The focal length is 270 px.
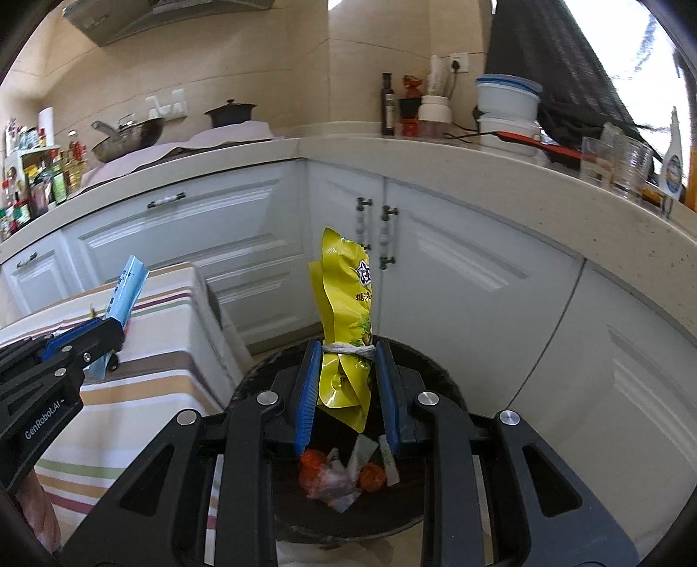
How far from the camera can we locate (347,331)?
0.394ft

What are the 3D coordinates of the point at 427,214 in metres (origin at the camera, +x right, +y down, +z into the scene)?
(0.113, -0.098, 0.371)

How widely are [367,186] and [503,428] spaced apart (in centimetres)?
48.1

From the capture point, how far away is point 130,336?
0.253 meters

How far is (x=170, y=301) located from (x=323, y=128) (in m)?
0.740

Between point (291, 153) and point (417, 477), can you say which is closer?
point (417, 477)

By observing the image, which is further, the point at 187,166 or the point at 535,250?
the point at 187,166

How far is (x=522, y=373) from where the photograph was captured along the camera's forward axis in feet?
0.904

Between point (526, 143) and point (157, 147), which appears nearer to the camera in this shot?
point (526, 143)

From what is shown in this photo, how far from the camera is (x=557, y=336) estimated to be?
223 millimetres

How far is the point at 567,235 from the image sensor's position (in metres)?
0.171

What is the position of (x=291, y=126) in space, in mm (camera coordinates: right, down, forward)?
(-267, -713, 1067)

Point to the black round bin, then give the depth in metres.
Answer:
(418, 362), 0.328 metres

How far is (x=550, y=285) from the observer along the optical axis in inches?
8.79

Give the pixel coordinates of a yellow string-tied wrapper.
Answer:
[344, 314]

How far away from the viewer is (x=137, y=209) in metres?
0.543

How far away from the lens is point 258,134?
27.39 inches

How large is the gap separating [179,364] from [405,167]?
367mm

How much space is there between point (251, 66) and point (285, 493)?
1.469 m
